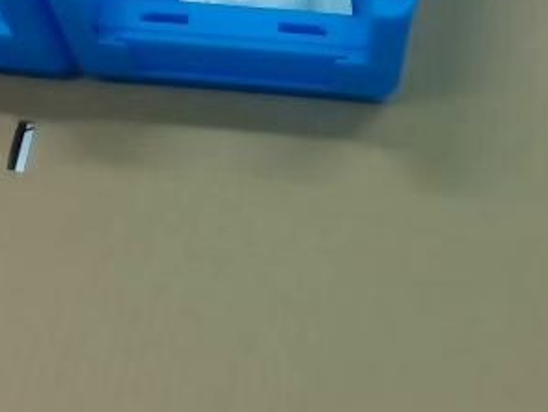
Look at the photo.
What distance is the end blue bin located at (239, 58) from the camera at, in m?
0.505 meters
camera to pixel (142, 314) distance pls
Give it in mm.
493 millimeters
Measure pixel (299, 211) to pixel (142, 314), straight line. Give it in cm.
8.3 centimeters
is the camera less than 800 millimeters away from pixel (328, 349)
Yep
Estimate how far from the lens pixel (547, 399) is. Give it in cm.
47.8 centimeters
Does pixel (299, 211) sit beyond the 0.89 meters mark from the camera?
Nope
